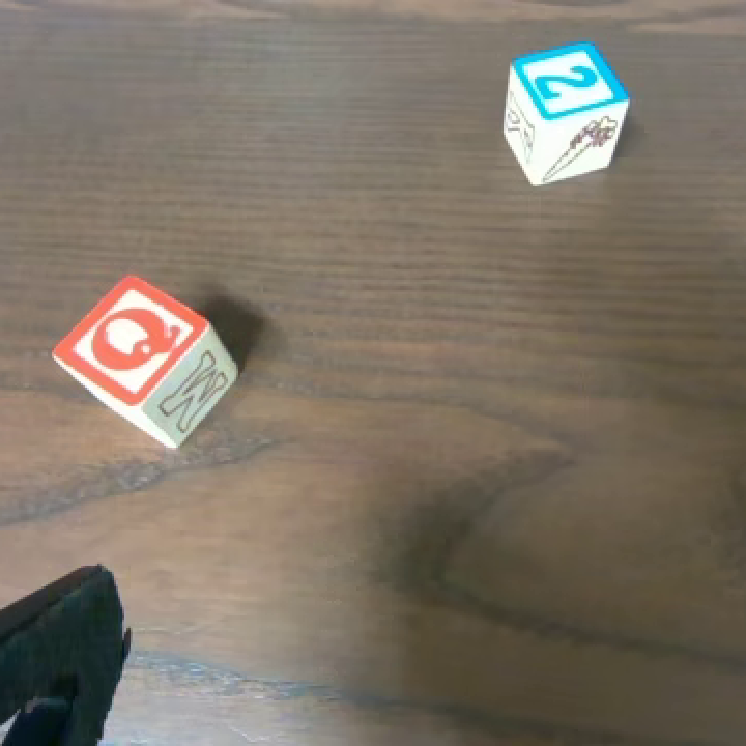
> To push the block at pixel (144, 353) closer to the cube at pixel (566, 100), which way in the camera image should the gripper shove it, left or right?
A. left
B. right
B
> Turning the photo upside down by flipping it top to bottom, on which side would the cube at pixel (566, 100) appear, left or right?
A. right
B. left
A
> Splitting the photo into two halves along a vertical line through the gripper, is the block at pixel (144, 353) found in the left or right part?
A. left
B. right
A
